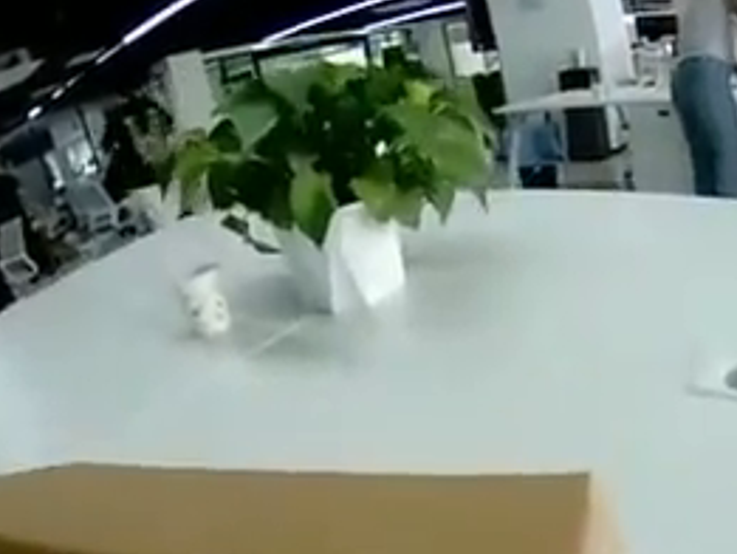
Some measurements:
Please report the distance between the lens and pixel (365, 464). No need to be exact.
Approximately 41 cm.

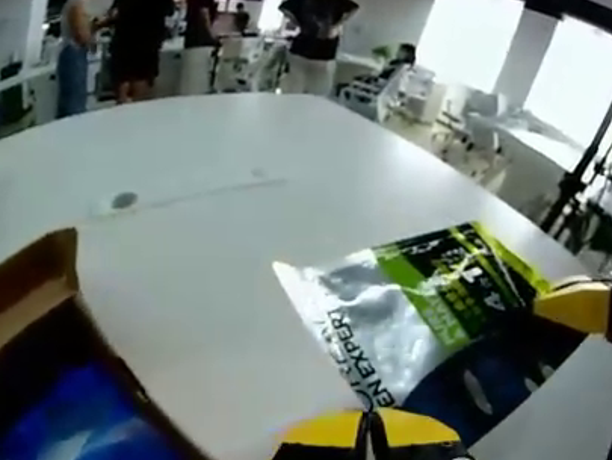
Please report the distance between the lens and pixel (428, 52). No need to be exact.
Approximately 466 cm.

